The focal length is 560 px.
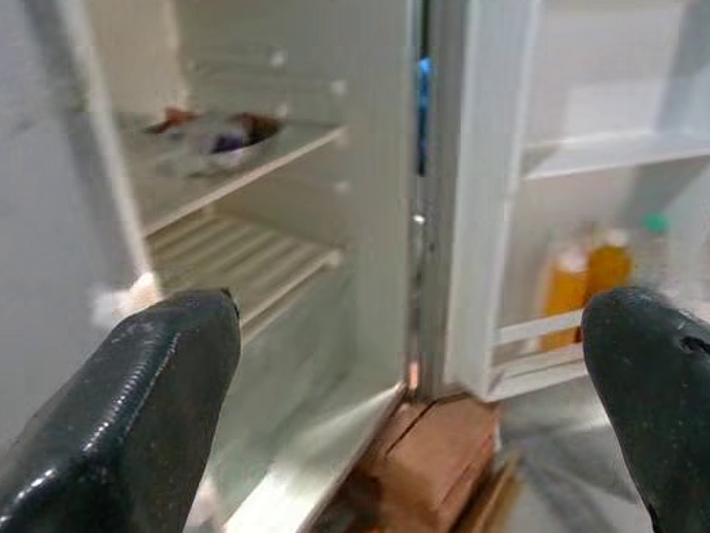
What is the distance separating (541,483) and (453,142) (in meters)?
0.678

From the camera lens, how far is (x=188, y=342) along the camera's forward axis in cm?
7.7

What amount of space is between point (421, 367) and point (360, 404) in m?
0.113

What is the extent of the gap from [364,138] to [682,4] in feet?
1.332

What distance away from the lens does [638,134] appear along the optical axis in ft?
2.390

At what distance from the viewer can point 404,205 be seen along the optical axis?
72.5 centimetres

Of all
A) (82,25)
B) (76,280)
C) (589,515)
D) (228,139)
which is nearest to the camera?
(82,25)

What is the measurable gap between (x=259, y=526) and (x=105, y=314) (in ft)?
1.437

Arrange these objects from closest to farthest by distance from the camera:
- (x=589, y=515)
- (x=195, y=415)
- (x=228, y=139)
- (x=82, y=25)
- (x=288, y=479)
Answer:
(x=195, y=415), (x=82, y=25), (x=228, y=139), (x=288, y=479), (x=589, y=515)

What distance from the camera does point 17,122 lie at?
299mm

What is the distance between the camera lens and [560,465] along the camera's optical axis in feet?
3.355

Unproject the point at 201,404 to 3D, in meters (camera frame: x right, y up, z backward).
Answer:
(-0.023, -0.021, -0.082)

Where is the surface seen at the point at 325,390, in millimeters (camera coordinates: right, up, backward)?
(-46, -190, -840)

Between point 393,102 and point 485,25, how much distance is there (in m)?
0.138

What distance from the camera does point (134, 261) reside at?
332 mm

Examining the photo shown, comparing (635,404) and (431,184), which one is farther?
(431,184)

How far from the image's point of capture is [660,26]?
653 mm

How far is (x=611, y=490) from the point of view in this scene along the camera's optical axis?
970 millimetres

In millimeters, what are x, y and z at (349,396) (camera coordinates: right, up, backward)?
(-9, -202, -854)

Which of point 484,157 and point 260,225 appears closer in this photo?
point 484,157

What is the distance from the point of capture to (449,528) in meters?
0.850

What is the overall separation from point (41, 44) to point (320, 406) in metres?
0.653
